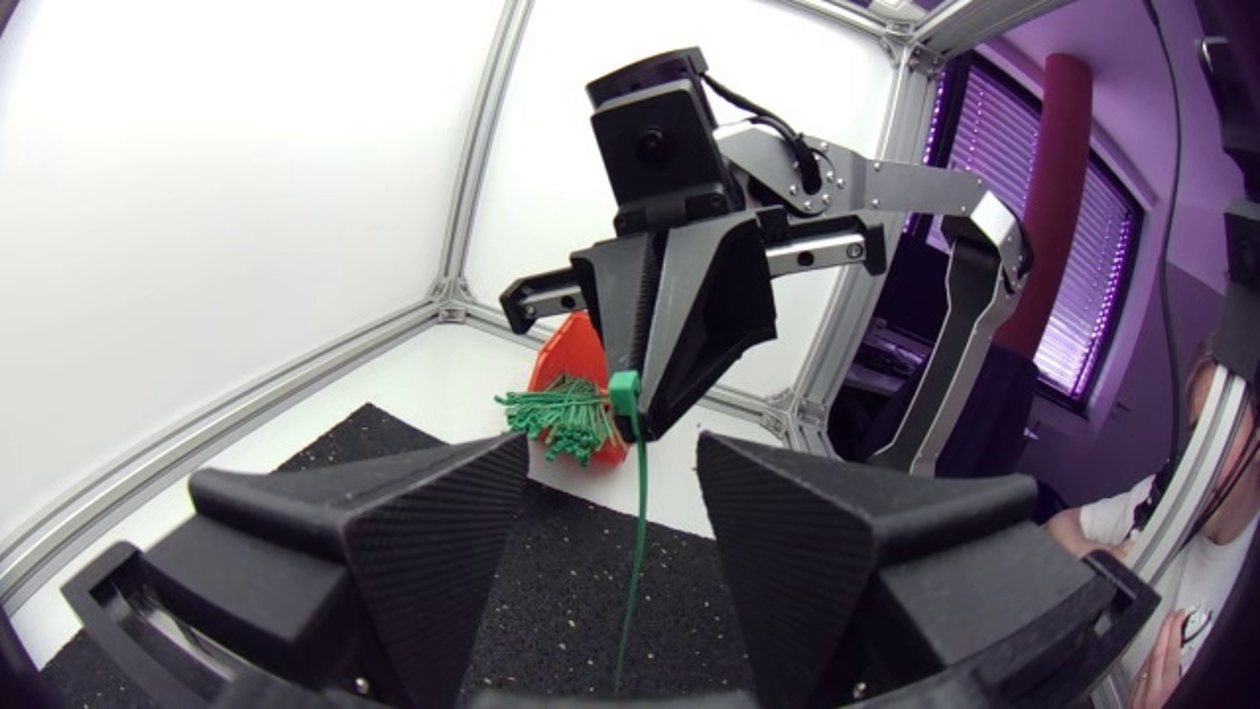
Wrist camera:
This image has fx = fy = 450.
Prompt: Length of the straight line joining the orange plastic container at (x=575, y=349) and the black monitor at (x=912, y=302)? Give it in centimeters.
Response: about 170.5 centimeters

